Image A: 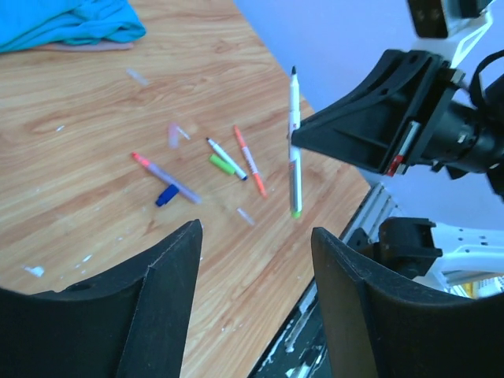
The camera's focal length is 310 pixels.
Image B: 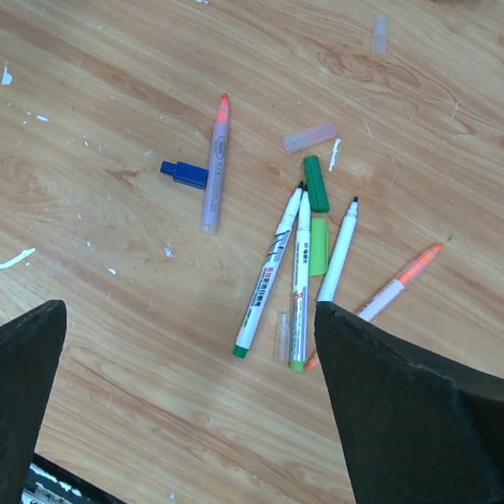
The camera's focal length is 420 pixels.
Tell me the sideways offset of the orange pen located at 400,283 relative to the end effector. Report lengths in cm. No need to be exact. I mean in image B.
16 cm to the right.

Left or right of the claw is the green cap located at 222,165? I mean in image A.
Left.

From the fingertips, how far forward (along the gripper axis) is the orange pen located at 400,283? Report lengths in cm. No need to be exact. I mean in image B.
10 cm.

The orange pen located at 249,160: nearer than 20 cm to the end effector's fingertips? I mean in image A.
No.

